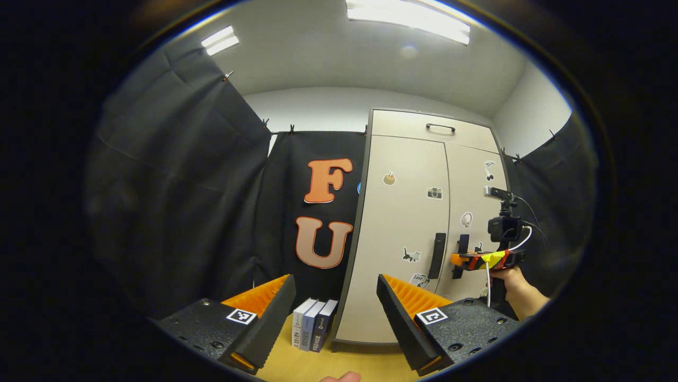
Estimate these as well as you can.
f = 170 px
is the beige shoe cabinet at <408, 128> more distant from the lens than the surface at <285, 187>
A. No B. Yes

A.

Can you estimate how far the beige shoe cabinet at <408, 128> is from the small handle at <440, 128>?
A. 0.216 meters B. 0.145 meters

B.

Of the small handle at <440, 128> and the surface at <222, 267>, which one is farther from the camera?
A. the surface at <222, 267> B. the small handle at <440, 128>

A.

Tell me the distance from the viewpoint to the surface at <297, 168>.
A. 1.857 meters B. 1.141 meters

B.

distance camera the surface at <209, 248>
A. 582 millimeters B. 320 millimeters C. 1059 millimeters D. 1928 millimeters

A.

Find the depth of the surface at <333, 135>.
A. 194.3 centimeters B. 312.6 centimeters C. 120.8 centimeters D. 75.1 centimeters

C.

